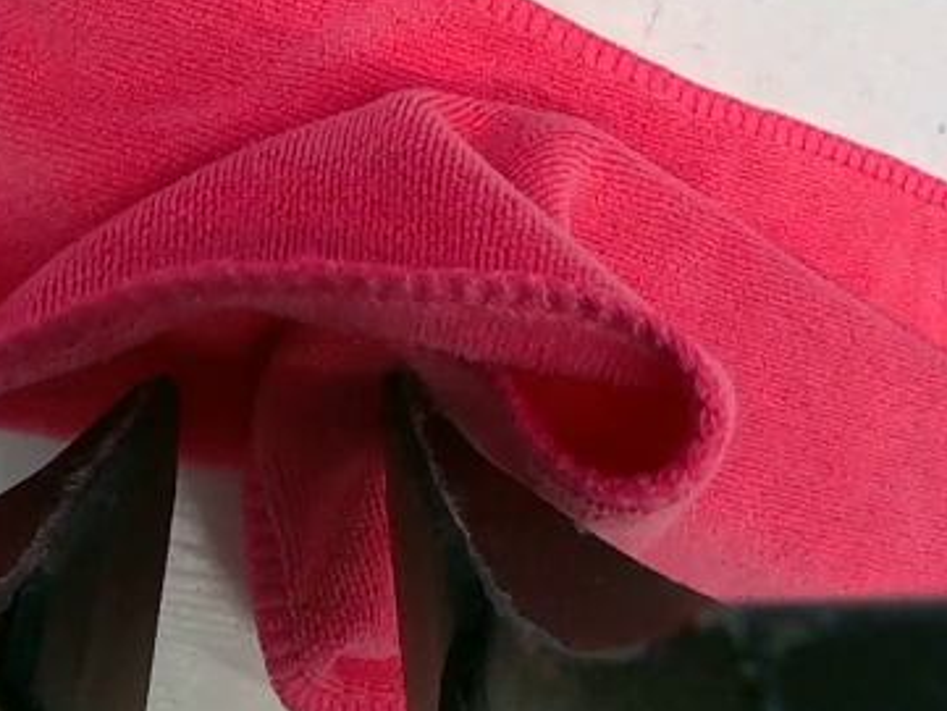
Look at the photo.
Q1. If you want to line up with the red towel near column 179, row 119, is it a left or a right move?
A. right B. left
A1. B

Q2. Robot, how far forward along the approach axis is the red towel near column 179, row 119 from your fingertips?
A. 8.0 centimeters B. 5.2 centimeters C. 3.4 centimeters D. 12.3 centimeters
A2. C

